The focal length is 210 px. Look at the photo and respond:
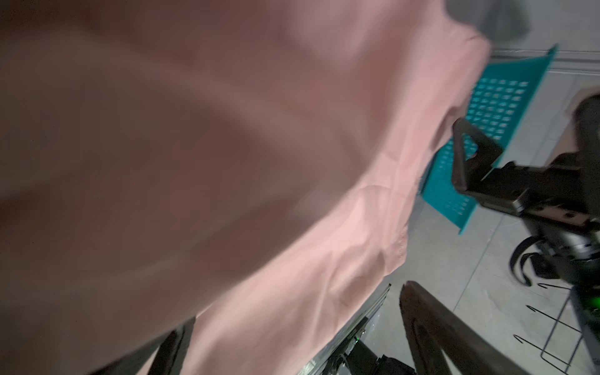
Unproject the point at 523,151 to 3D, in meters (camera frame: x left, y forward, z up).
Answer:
(-0.607, 0.567, 0.072)

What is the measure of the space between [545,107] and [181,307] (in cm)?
85.5

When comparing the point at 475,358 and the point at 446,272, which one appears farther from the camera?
the point at 446,272

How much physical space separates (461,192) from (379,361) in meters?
0.408

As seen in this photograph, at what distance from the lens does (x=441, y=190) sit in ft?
1.569

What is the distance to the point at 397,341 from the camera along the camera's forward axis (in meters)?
0.737

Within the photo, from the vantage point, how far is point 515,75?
1.112 ft

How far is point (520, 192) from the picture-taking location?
0.209 m

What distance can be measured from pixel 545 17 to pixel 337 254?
646 mm

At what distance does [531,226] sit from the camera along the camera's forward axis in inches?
8.70

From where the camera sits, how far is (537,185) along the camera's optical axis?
0.199 m

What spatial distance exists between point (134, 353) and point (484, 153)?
327 millimetres

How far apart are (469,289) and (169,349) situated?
815 millimetres

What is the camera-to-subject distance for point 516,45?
533 mm

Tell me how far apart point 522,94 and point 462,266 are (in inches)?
19.69

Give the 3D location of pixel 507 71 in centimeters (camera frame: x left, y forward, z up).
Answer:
(-34.8, 34.9, 16.8)

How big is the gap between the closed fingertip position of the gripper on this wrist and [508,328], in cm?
80.5

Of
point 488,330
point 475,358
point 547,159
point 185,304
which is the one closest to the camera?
point 475,358

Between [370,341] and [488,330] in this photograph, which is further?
[370,341]

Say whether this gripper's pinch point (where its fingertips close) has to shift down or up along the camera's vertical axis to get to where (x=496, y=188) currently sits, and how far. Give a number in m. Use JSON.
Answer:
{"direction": "up", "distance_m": 0.042}

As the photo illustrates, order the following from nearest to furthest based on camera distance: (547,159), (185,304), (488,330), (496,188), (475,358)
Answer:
(475,358) < (185,304) < (496,188) < (547,159) < (488,330)

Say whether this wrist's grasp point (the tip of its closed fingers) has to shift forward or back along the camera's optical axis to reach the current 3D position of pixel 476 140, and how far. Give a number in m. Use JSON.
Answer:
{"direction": "forward", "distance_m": 0.144}

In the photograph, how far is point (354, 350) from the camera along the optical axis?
47.8cm

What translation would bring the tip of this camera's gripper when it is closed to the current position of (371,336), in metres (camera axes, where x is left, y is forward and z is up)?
(-0.270, 0.689, -0.495)

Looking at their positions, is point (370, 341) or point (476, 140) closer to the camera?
point (476, 140)

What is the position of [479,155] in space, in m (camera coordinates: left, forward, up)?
(-0.209, 0.242, 0.026)

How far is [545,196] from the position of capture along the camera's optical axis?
19.7 cm
